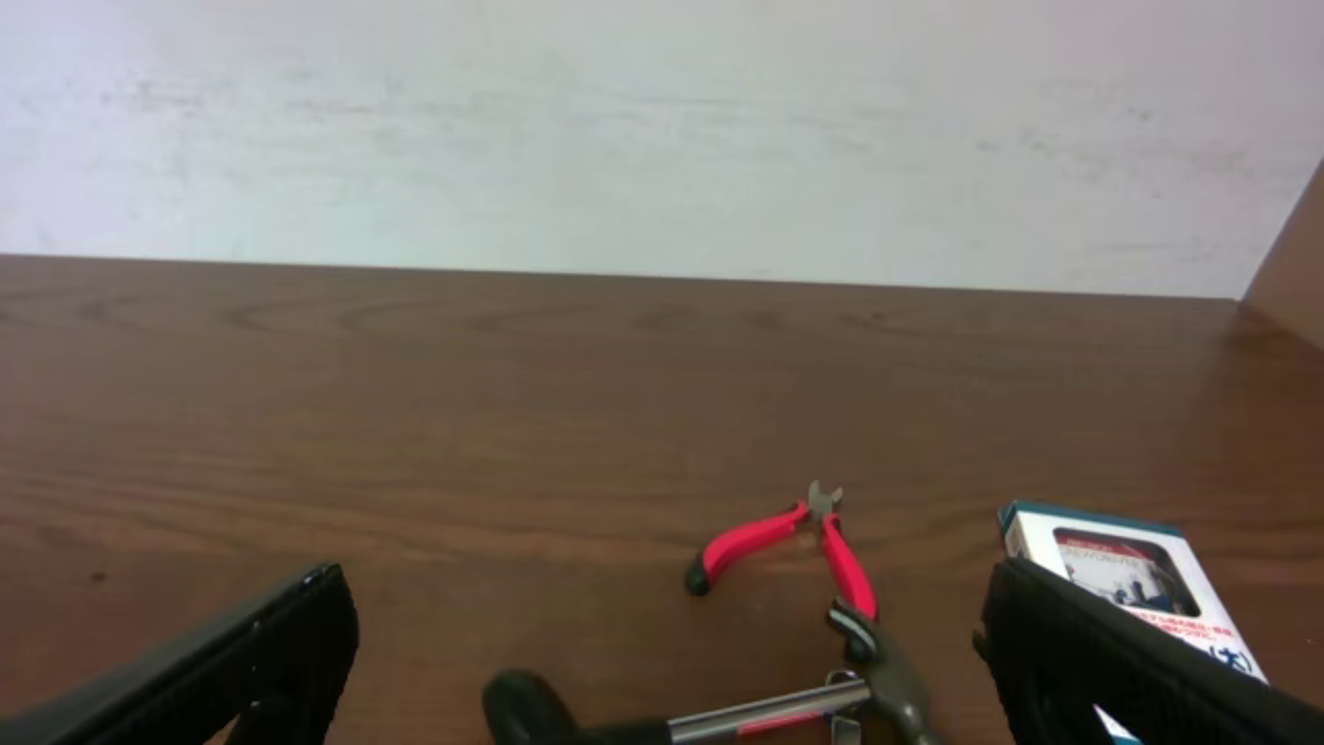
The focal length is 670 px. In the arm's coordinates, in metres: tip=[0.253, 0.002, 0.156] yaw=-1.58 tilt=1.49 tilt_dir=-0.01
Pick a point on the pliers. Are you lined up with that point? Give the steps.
Pliers: pixel (853, 613)
Spot straight below the gripper: below the picture
Error right in the picture: about 0.082 m
Error up in the picture: about 0.128 m
Picture right, in the arm's axes = (cos(yaw), sin(yaw)) = (cos(-1.58), sin(-1.58)) = (-0.009, -1.000)
Picture up, in the arm's axes = (-sin(yaw), cos(yaw)) = (1.000, -0.009)
Move = error right * picture right + error up * picture up = 0.082 * (-0.009, -1.000) + 0.128 * (1.000, -0.009) = (0.127, -0.083) m
New position = tip + move = (0.253, 0.002) + (0.127, -0.083) = (0.380, -0.081) m
Distance to move = sqrt(0.127^2 + (-0.083)^2) = 0.152 m
Lined up (within 0.02 m)? 0.152 >= 0.02, so no
